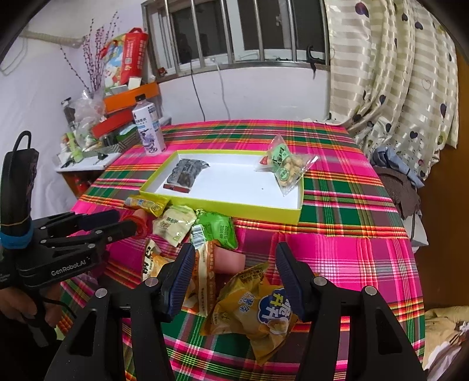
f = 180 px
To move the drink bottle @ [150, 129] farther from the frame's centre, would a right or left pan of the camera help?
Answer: Right
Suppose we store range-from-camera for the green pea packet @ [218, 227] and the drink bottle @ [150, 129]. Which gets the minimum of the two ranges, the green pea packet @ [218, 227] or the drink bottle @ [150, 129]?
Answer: The green pea packet
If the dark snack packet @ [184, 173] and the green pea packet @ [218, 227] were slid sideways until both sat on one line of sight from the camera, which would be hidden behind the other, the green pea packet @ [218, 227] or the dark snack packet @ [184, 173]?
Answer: The dark snack packet
